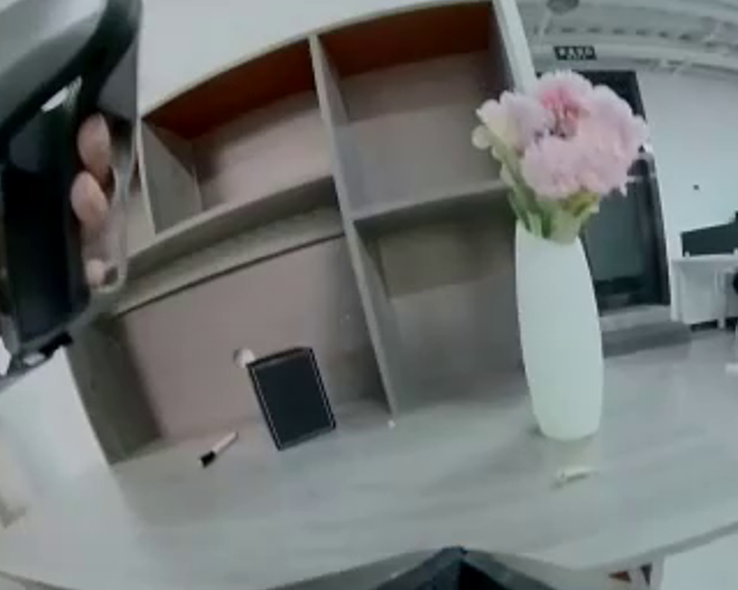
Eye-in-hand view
| the spot at (713, 373) or the desk at (440, 477) in front | the desk at (440, 477) |
| range to the spot at (702, 362) | 177.9 cm |
| depth reading for the spot at (526, 146) | 23.9 cm |
